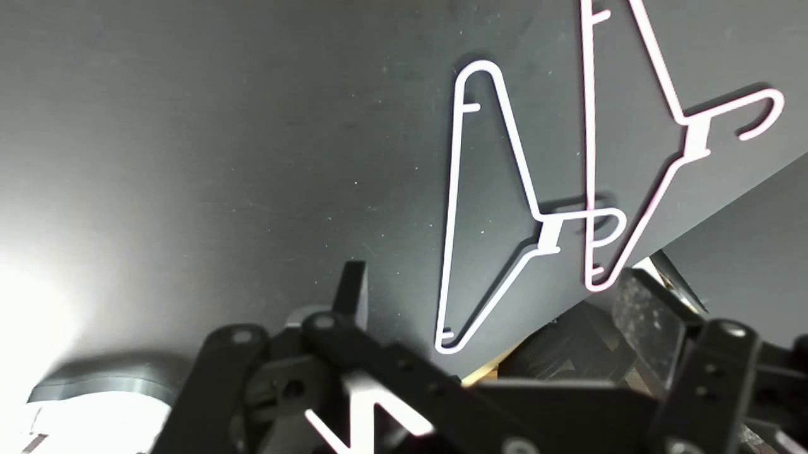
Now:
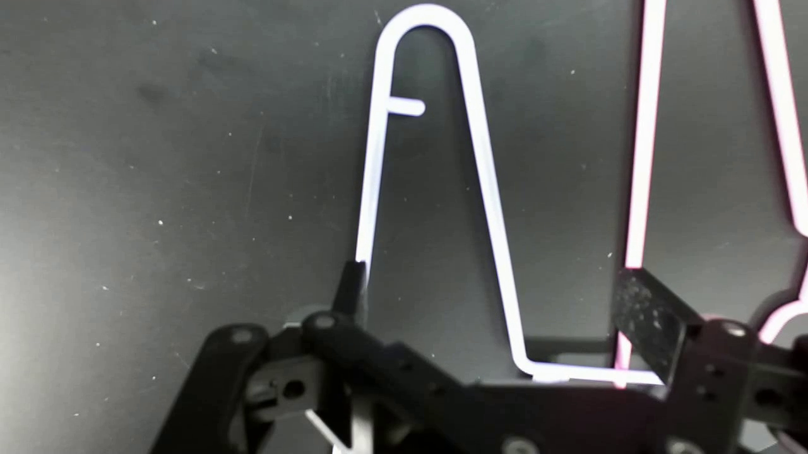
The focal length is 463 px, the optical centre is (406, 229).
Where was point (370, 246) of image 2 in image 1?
[457, 175]
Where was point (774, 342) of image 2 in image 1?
[676, 179]
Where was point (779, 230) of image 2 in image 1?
[669, 122]
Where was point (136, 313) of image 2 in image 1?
[346, 229]
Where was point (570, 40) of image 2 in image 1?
[548, 58]
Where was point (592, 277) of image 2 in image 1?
[571, 166]
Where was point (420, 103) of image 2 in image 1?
[478, 105]
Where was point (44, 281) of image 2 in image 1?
[304, 222]
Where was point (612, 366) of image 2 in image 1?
[587, 209]
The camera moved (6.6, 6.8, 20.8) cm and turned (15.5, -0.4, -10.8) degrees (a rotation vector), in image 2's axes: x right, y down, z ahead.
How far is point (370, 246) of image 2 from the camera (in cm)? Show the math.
Match in image 1: (457, 175)
Lens distortion: small
With the camera's turn undone = (457, 175) rotated by (-15.5, 0.4, 10.8) degrees = (458, 311)
Shift in x = 458 - 370 = 88 px
Pixels from centre = 458 - 406 = 52 px
Depth = (focal length * move right - pixels from centre * move ahead) / shift = (463 * 6.6 - 52 * 20.8) / 88 = (3055.8 - 1081.6) / 88 = 1974.2 / 88 = 22.4 cm
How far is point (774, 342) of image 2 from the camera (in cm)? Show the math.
Match in image 1: (676, 179)
Lens distortion: small
With the camera's turn undone = (676, 179) rotated by (-15.5, 0.4, 10.8) degrees = (679, 358)
Shift in x = 679 - 774 = -95 px
Pixels from centre = 679 - 406 = 273 px
Depth = (focal length * move right - pixels from centre * move ahead) / shift = (463 * 6.6 - 273 * 20.8) / (-95) = (3055.8 - 5678.4) / (-95) = -2622.6 / (-95) = 27.6 cm
